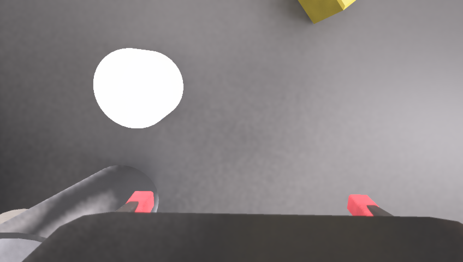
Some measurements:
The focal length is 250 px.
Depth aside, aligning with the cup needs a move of 0.095 metres to the left and 0.008 metres down.
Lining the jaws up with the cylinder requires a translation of 0.069 metres to the left and 0.051 metres up.
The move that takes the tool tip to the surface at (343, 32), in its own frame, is 0.070 metres to the right, 0.087 metres up and 0.082 metres forward.
